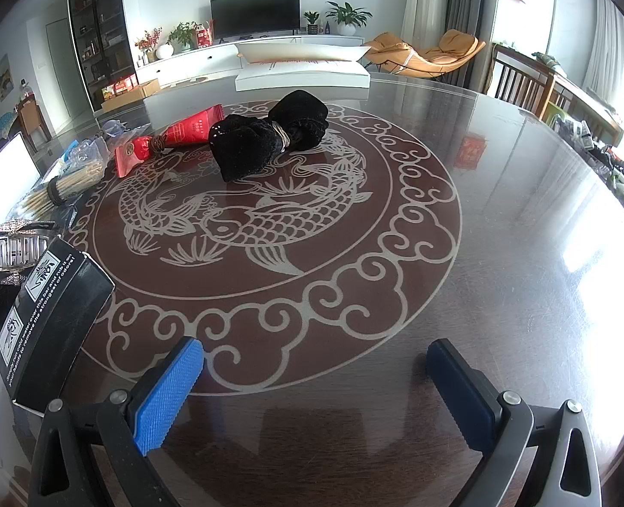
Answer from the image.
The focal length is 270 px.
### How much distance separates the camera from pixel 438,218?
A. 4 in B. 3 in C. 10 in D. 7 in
D

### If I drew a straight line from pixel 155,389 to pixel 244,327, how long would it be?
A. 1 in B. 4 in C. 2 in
C

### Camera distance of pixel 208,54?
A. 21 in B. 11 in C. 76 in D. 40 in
C

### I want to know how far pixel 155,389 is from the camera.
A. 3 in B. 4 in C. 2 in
A

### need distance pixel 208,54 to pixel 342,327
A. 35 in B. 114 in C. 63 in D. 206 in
B

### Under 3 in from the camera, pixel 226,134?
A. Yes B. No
B

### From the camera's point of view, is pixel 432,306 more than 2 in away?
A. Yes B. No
A

